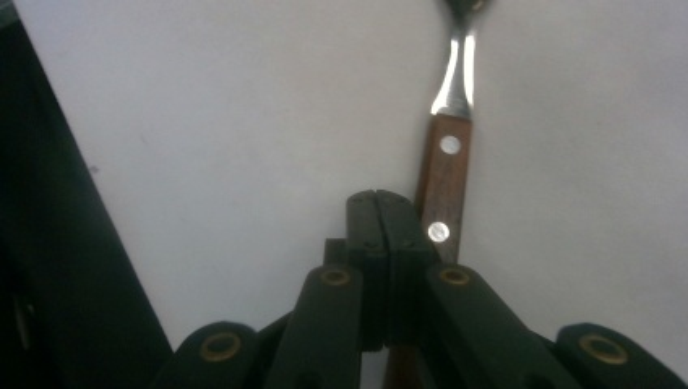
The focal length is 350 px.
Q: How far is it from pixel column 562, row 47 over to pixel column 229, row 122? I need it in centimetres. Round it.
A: The straight-line distance between pixel column 562, row 47 and pixel column 229, row 122 is 12 centimetres.
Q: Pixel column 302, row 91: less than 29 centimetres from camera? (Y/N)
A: Y
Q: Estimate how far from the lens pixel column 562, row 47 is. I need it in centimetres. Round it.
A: Pixel column 562, row 47 appears at a camera distance of 12 centimetres.
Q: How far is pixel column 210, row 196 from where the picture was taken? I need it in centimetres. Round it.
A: Looking through the camera, pixel column 210, row 196 is about 12 centimetres away.
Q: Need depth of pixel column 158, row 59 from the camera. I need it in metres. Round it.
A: Seen from the camera, pixel column 158, row 59 lies at a depth of 0.13 metres.
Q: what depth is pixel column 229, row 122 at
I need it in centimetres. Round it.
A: In camera coordinates, pixel column 229, row 122 has a depth of 12 centimetres.
